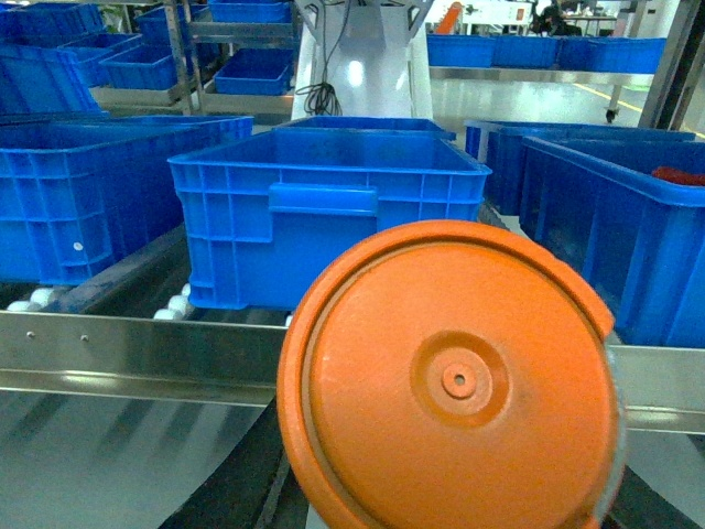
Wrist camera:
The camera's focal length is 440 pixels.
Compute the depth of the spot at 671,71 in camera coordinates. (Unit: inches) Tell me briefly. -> Somewhere near 39.6 in.
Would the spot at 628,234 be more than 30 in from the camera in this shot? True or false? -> False
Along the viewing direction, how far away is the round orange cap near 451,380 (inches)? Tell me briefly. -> 2.5 in.
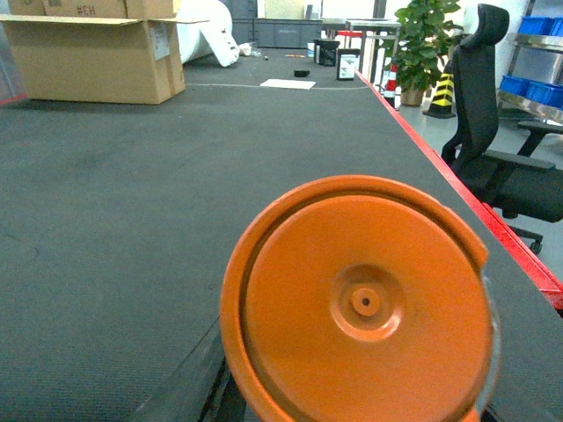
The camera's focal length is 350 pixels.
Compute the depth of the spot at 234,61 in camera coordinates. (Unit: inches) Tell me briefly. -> Somewhere near 75.1 in.
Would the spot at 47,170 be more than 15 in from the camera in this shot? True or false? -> True
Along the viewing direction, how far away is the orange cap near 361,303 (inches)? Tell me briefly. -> 2.6 in.
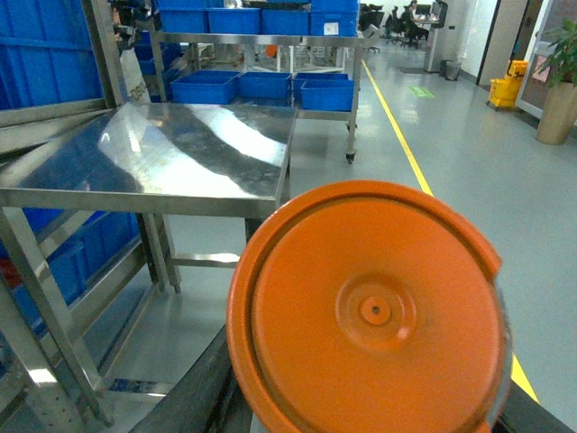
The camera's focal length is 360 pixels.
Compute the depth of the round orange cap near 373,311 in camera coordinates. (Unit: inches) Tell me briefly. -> Somewhere near 2.6 in.
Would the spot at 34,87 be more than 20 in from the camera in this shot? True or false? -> True
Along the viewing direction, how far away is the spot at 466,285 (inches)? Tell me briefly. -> 2.6 in.
